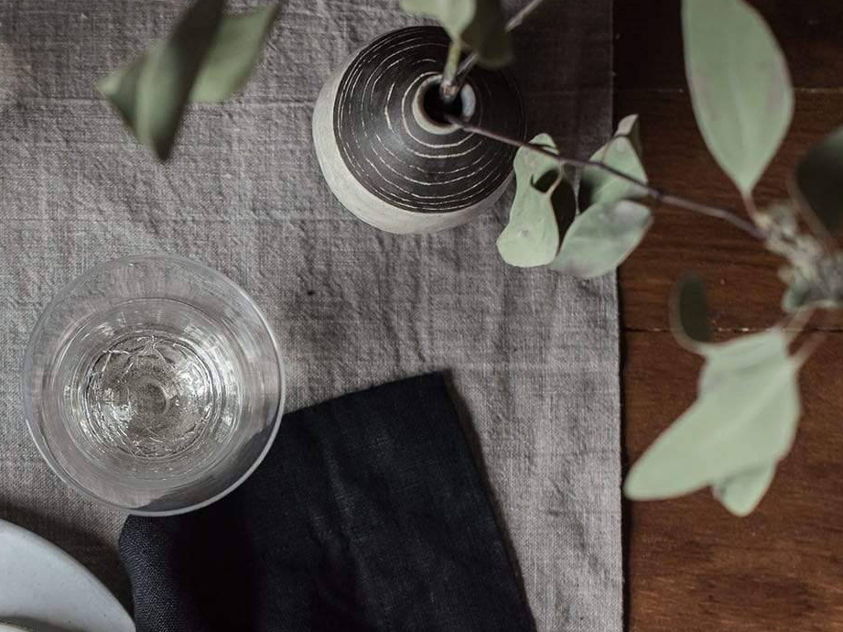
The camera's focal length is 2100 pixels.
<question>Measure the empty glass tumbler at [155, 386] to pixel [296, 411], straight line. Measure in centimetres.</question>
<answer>5.6 cm</answer>
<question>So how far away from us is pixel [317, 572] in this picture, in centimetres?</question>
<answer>83.1 cm</answer>
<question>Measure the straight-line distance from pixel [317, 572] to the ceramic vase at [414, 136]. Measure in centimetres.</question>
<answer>17.8 cm</answer>
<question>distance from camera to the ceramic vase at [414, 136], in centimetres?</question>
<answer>75.8 cm</answer>
